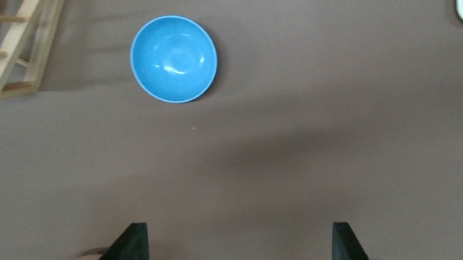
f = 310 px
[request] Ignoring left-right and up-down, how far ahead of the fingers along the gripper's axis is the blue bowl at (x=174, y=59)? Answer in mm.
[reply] About 368 mm.
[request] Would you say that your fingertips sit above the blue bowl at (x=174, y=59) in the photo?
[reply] No.
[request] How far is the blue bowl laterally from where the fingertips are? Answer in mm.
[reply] Left 135 mm.
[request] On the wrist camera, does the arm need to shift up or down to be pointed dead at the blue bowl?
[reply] Up.
